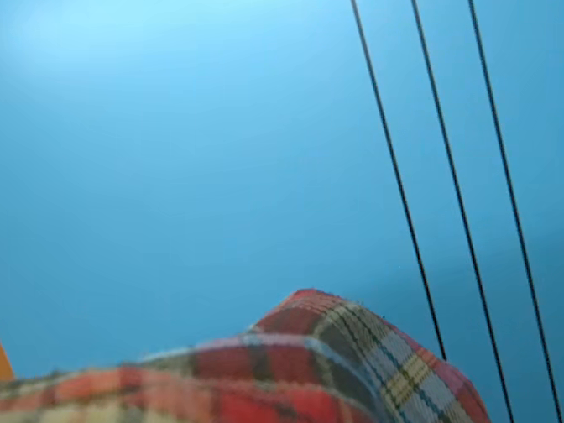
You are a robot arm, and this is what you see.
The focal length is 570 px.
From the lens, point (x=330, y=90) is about 38 cm away.
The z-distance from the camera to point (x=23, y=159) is 42 cm.
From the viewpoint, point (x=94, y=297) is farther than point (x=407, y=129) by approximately 6 cm.
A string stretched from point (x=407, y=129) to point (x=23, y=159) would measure 27 cm.
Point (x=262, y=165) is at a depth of 40 cm.
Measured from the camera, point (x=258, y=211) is 40 cm away.
